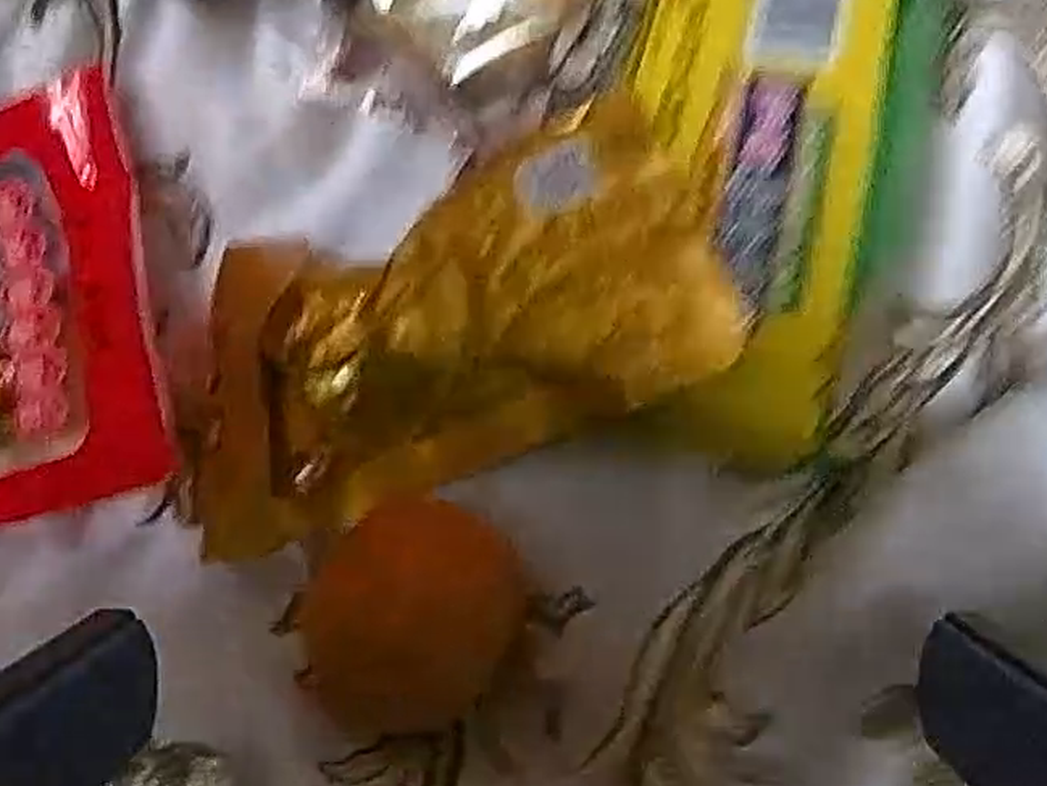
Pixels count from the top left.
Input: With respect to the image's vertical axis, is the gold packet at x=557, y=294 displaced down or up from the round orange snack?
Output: up
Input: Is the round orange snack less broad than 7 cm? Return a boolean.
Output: true
